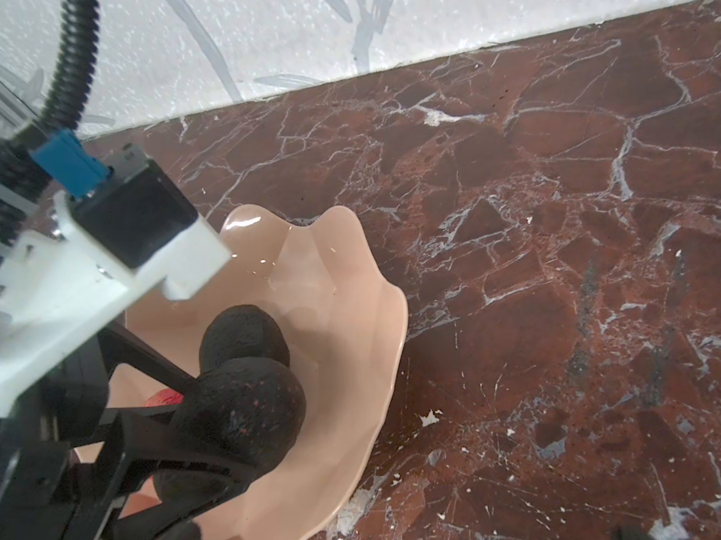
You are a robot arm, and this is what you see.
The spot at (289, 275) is 3.0 cm above the table.
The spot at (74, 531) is 14.3 cm above the table.
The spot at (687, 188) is 0.0 cm above the table.
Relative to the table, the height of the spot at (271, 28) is 5.5 cm.
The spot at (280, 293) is 2.1 cm above the table.
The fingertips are 16.0 cm off the table.
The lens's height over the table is 26.2 cm.
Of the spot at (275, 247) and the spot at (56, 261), the spot at (275, 247) is lower.
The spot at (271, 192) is 0.0 cm above the table.
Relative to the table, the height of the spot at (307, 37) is 3.5 cm.
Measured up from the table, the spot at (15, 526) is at 15.9 cm.
